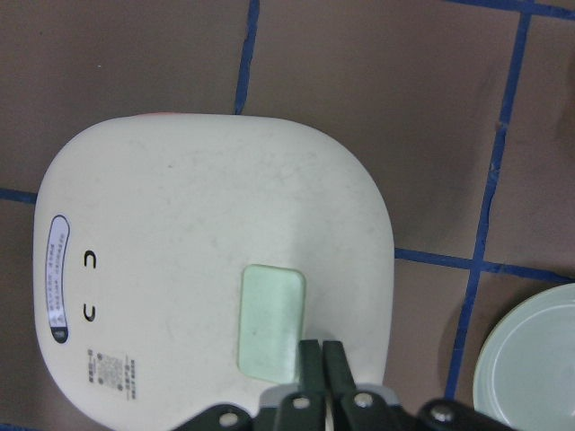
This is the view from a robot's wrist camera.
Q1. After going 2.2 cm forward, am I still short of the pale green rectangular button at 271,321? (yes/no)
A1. Yes

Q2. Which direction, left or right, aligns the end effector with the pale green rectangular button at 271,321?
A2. Left

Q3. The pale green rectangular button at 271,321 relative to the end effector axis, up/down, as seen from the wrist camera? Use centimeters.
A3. Up: 0.6 cm

